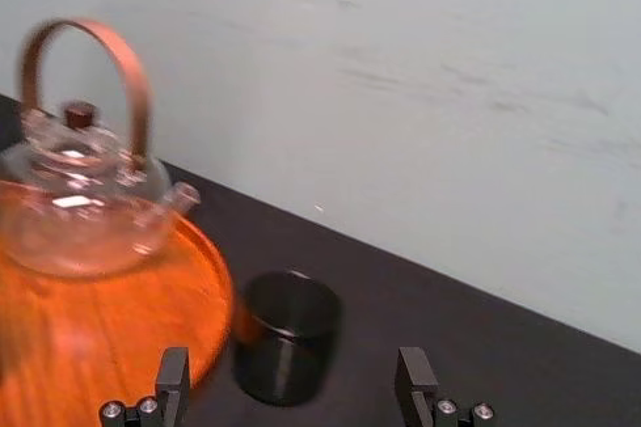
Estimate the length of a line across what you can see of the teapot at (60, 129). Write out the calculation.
Physical size ≈ 18.7 cm
Opposite edges: (25, 48), (122, 270)
Apparent size = sqrt((122 - 25)^2 + (270 - 48)^2) = 242 px
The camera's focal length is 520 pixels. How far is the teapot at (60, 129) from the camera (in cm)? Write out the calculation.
Distance = focal length * physical size / apparent size = 520 * 18.7 / 242 = 40.2 cm
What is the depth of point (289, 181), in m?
0.575
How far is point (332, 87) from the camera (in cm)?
51.6
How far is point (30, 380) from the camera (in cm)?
30.8
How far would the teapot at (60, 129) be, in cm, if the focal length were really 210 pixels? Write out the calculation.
Distance = focal length * physical size / apparent size = 210 * 18.7 / 242 = 16.2 cm
